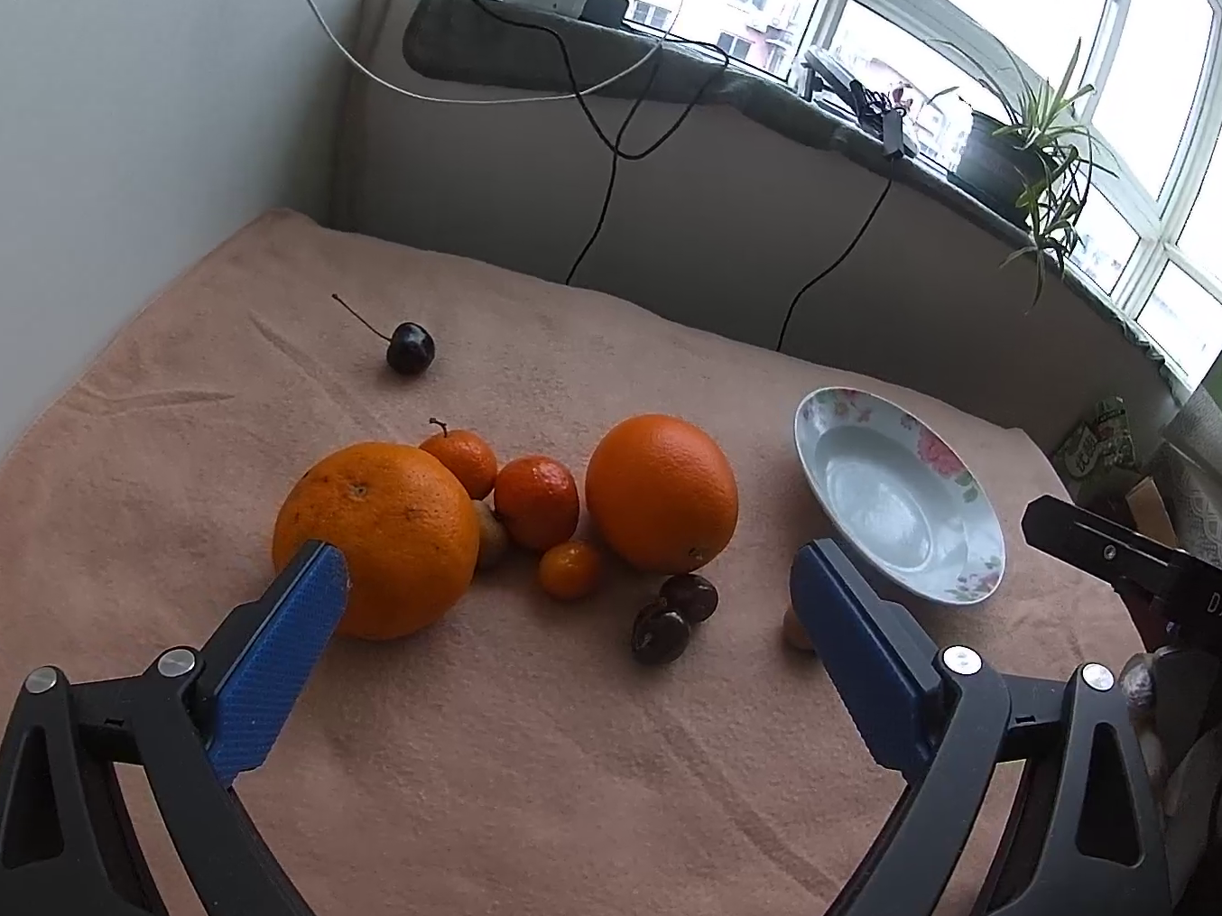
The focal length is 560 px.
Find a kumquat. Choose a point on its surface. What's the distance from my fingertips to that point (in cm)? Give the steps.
Where the fingertips would meet: pixel (568, 532), depth: about 13.1 cm
Kumquat: pixel (570, 555), depth: about 21.1 cm
Ahead = object depth - fingertip depth = 21.1 - 13.1 = 8.0 cm
Right of the fingertips: about 0.1 cm
Down from the fingertips: about 3.1 cm
Total distance = sqrt(ahead^2 + right^2 + down^2) = sqrt(8.0^2 + 0.1^2 + 3.1^2) = 8.6 cm
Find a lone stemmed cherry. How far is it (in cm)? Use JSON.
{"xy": [409, 347], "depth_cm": 28.5}
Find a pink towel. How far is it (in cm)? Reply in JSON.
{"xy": [489, 761], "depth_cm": 15.4}
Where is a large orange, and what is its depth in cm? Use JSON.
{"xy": [392, 519], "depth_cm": 16.1}
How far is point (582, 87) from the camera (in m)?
0.44
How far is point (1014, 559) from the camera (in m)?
0.31
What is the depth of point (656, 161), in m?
0.48
